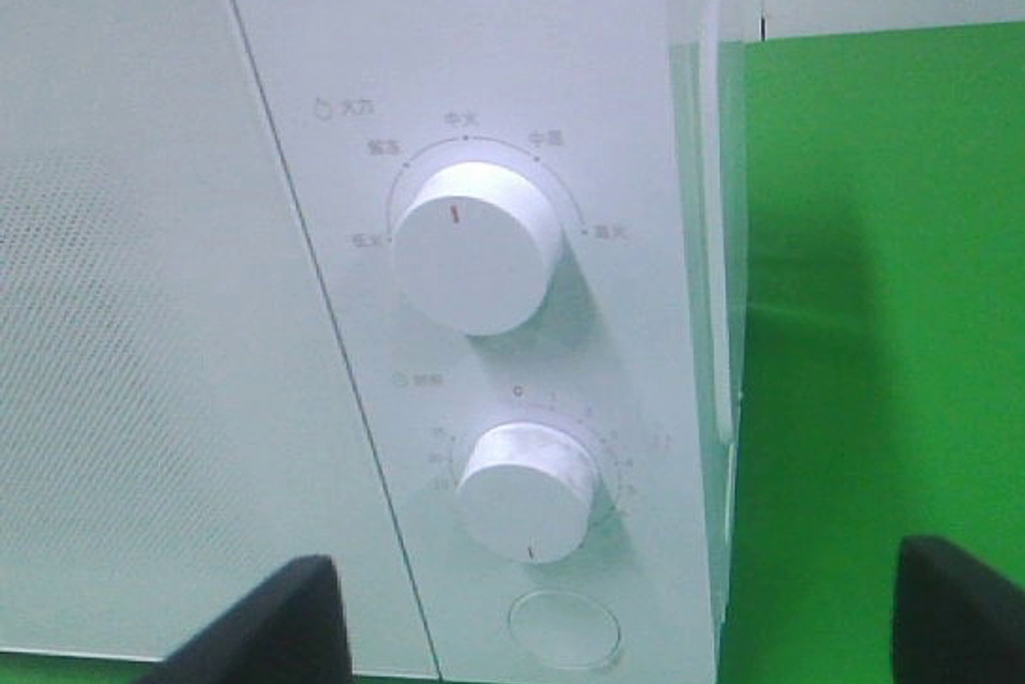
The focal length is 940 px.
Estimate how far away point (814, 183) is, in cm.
66.9
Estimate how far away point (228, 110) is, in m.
0.217
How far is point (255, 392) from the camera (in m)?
0.259
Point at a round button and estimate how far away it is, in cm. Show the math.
Pixel: (562, 632)
Opposite edges: (508, 624), (621, 638)
Apparent size = sqrt((621 - 508)^2 + (638 - 624)^2) = 114 px
True size ≈ 3.5 cm
Depth = focal length * true size / apparent size = 940 * 3.5 / 114 = 28.9 cm
